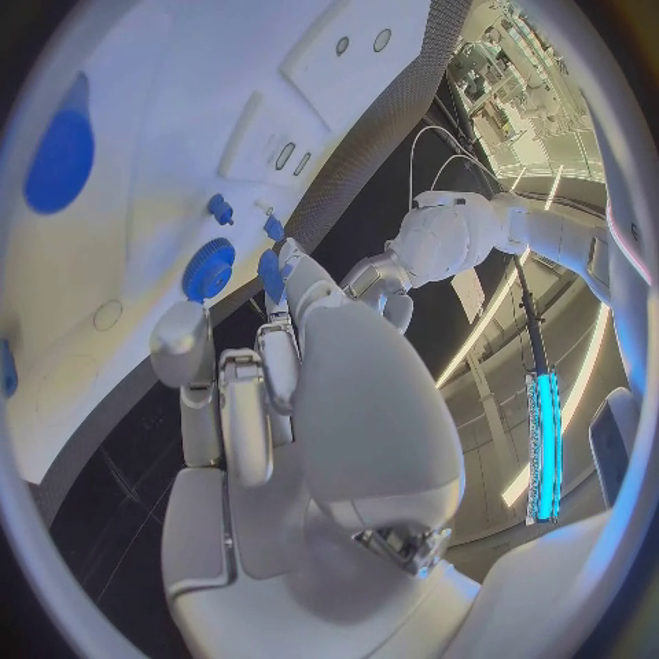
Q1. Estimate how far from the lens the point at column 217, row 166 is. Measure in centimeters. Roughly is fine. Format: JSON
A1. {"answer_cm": 9}

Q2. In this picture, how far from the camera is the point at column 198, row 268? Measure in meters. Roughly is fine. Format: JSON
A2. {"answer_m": 0.14}

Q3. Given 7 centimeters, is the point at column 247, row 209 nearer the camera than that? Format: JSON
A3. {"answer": false}

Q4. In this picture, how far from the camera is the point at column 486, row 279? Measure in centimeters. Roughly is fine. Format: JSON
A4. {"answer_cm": 101}

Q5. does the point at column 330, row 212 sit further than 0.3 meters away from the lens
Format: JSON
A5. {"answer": true}

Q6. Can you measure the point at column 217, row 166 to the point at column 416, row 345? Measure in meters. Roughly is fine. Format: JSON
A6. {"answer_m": 1.20}

